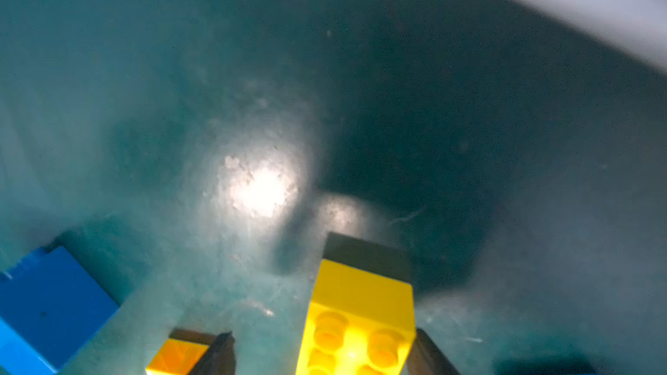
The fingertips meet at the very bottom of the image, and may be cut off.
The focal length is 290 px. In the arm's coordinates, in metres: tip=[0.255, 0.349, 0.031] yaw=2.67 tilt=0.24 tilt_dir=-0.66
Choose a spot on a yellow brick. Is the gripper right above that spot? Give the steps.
Yellow brick: pixel (356, 346)
Where the gripper would land: (312, 359)
Error right in the image ≈ 0.013 m
Error up in the image ≈ 0.011 m
Image right, in the arm's axes = (cos(yaw), sin(yaw)) = (cos(2.67), sin(2.67)) = (-0.891, 0.454)
Image up, in the arm's axes = (-sin(yaw), cos(yaw)) = (-0.454, -0.891)
Move = error right × image right + error up × image up = 0.013 × (-0.891, 0.454) + 0.011 × (-0.454, -0.891) = (-0.017, -0.004) m
Target = tip + move = (0.255, 0.349) + (-0.017, -0.004) = (0.238, 0.345) m
Length of the move = √((-0.017)² + (-0.004)²) = 0.017 m
Lined up (within 0.02 m)? 0.017 < 0.02, so yes
